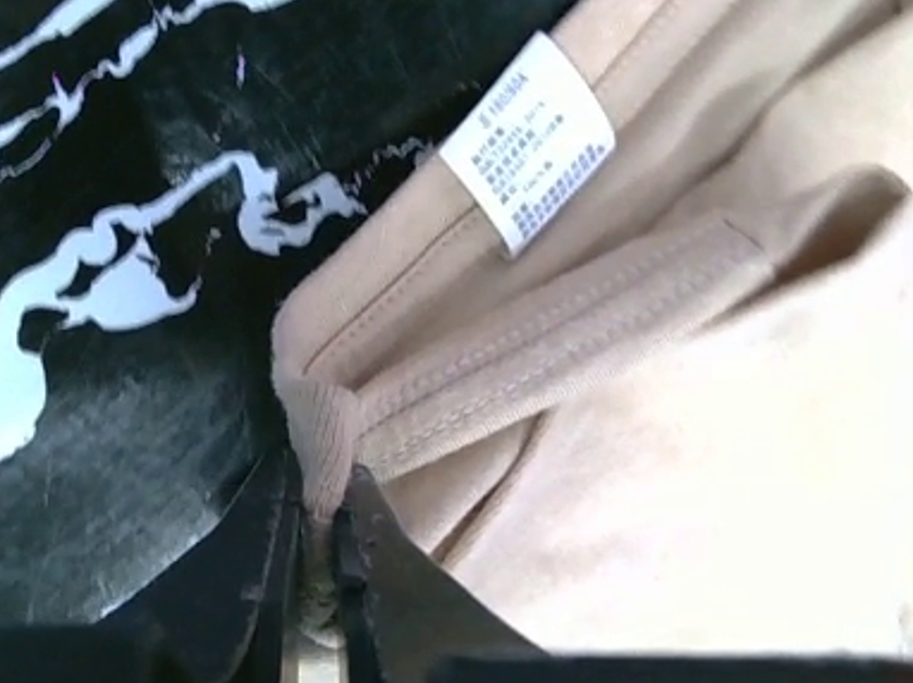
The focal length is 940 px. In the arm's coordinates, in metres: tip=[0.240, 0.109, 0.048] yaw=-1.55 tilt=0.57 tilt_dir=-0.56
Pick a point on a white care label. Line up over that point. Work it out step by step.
White care label: at (538, 134)
Where the gripper would land: (259, 385)
Gap right in the image ≈ 0.051 m
Gap up in the image ≈ 0.048 m
Image right, in the arm's axes = (cos(yaw), sin(yaw)) = (cos(-1.55), sin(-1.55)) = (0.021, -1.000)
Image up, in the arm's axes = (-sin(yaw), cos(yaw)) = (1.000, 0.021)
Move = gap right × image right + gap up × image up = 0.051 × (0.021, -1.000) + 0.048 × (1.000, 0.021) = (0.049, -0.050) m
Goal = tip + move = (0.240, 0.109) + (0.049, -0.050) = (0.289, 0.059) m
Distance to move = √(0.049² + (-0.050)²) = 0.070 m
Lined up already (within 0.02 m)? 0.070 ≥ 0.02, so no
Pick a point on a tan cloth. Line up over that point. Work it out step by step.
Tan cloth: at (768, 404)
Where the gripper would land: (259, 385)
Gap right in the image ≈ 0.116 m
Gap up in the image ≈ -0.015 m
Image right, in the arm's axes = (cos(yaw), sin(yaw)) = (cos(-1.55), sin(-1.55)) = (0.021, -1.000)
Image up, in the arm's axes = (-sin(yaw), cos(yaw)) = (1.000, 0.021)
Move = gap right × image right + gap up × image up = 0.116 × (0.021, -1.000) + (-0.015) × (1.000, 0.021) = (-0.013, -0.116) m
Goal = tip + move = (0.240, 0.109) + (-0.013, -0.116) = (0.227, -0.007) m
Distance to move = √((-0.013)² + (-0.116)²) = 0.117 m
Lined up already (within 0.02 m)? 0.117 ≥ 0.02, so no
